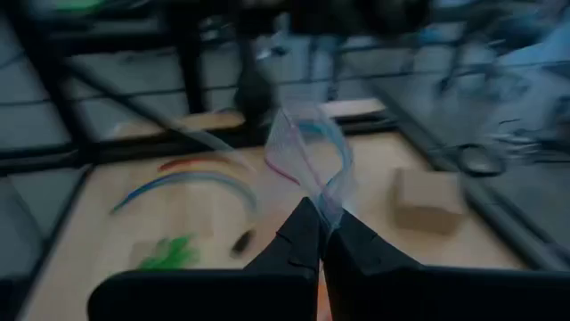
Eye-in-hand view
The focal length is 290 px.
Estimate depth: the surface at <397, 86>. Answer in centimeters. Depth: 282.2 cm.
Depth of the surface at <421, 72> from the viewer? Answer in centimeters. That's 313.4 cm.
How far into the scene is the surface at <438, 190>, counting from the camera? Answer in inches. Looks like 19.9 in.
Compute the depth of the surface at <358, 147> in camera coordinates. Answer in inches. Roughly 27.4 in.
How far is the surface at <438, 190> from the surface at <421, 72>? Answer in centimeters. ~306.3 cm
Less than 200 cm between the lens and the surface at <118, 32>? Yes
